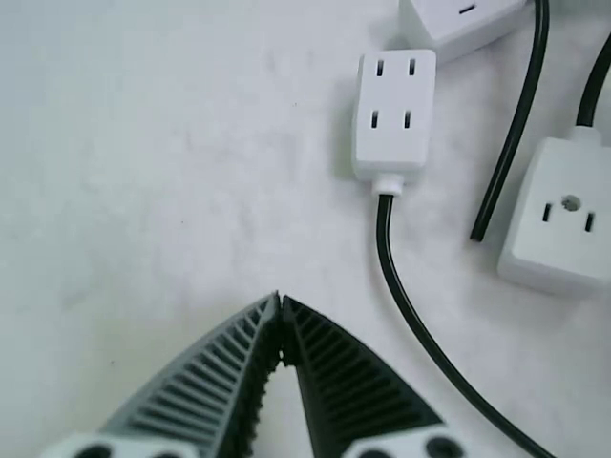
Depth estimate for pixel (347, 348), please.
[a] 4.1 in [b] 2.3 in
a

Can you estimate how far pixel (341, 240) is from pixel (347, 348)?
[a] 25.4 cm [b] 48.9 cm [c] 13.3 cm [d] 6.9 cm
d

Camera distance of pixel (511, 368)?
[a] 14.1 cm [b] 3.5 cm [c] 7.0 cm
a

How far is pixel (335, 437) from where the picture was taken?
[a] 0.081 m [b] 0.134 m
a

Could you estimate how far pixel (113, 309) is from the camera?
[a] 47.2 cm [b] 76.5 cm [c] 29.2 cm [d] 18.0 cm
d

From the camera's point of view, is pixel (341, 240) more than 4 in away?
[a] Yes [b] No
a

